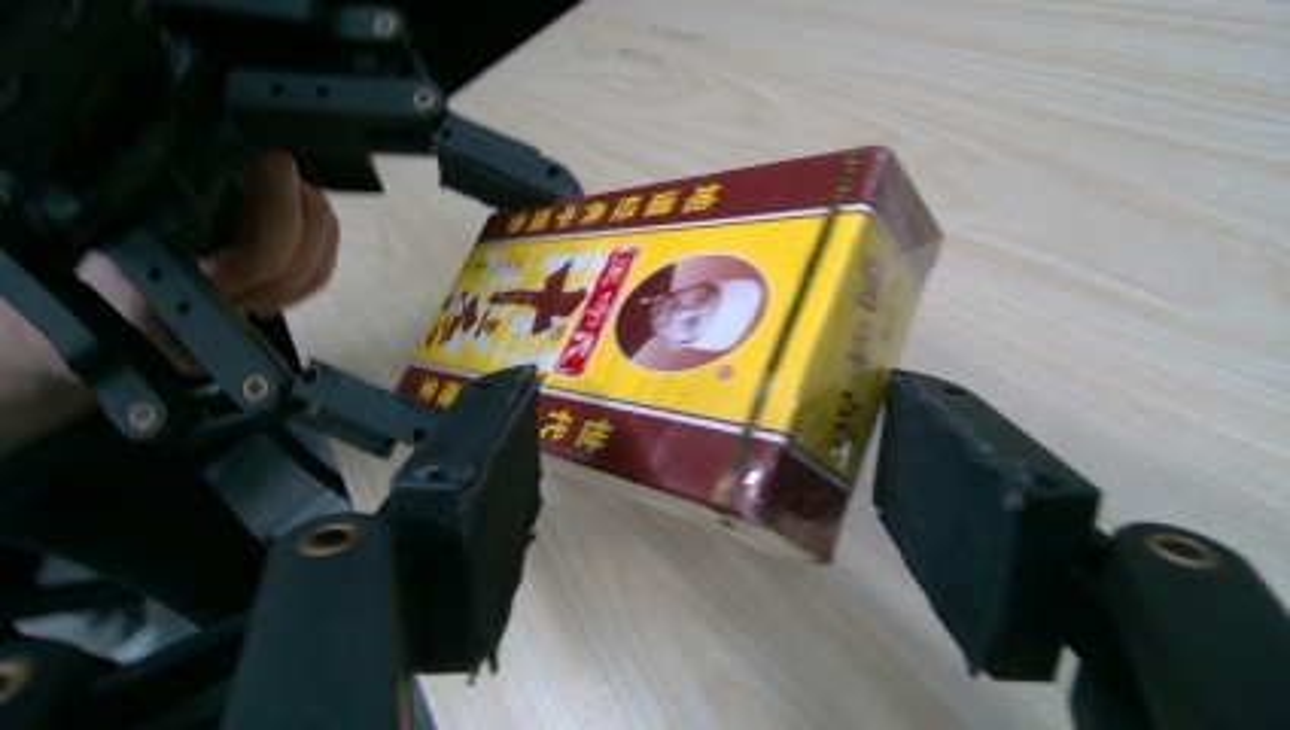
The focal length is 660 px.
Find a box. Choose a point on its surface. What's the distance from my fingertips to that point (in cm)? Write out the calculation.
Where the fingertips would meet: pixel (696, 403), depth ≈ 11.2 cm
Box: pixel (701, 296), depth ≈ 11.4 cm
Ahead = object depth − fingertip depth = 11.4 − 11.2 = 0.2 cm
Right of the fingertips ≈ 0.1 cm
Down from the fingertips ≈ -1.8 cm
Straight-line distance = √(ahead² + right² + down²) = √(0.2² + 0.1² + (-1.8)²) = 1.8 cm
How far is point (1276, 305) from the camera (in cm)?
16.8
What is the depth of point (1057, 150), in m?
0.229
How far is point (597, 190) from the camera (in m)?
0.333
